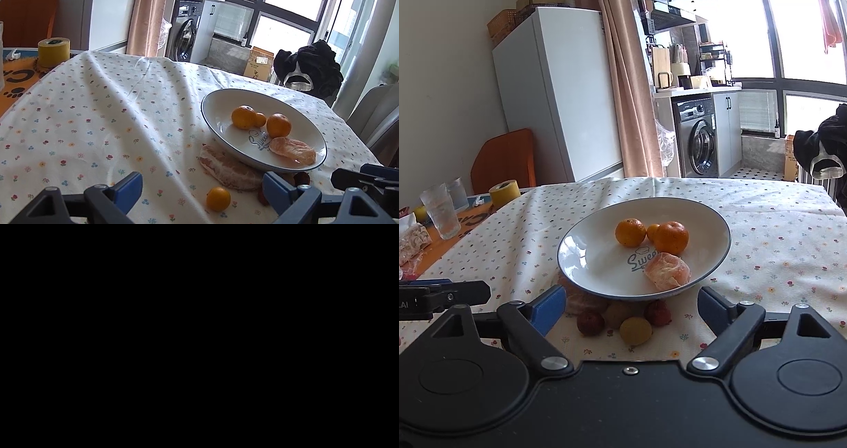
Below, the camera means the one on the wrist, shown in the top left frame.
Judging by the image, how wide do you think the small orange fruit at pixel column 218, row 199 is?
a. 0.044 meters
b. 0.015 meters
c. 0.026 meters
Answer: c
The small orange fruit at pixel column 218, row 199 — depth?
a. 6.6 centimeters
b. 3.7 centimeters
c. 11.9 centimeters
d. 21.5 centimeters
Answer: d
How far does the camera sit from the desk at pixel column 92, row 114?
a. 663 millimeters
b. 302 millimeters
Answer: b
